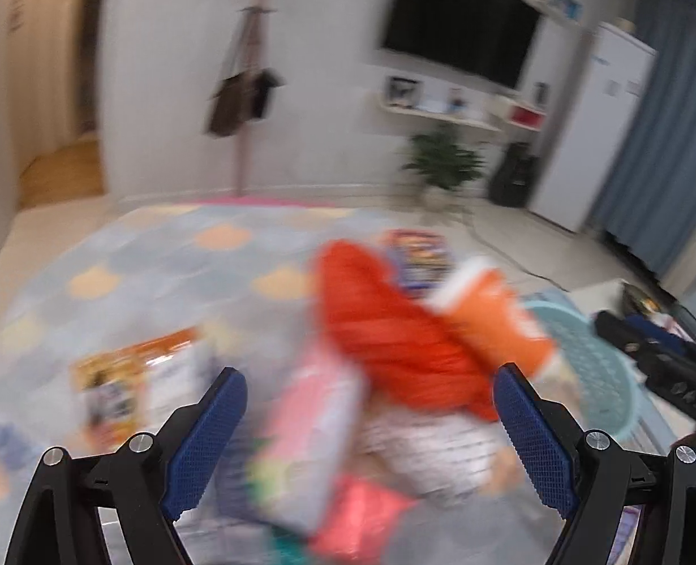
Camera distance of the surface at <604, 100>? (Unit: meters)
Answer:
1.714 meters
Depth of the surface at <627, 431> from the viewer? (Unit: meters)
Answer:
0.324 meters
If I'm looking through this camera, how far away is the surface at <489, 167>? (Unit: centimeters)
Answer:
231.5 centimeters
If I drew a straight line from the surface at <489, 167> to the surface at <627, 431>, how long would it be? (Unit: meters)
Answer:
2.349 meters
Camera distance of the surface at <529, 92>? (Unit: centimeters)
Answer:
197.6 centimeters
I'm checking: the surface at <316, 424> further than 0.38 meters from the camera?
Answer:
no
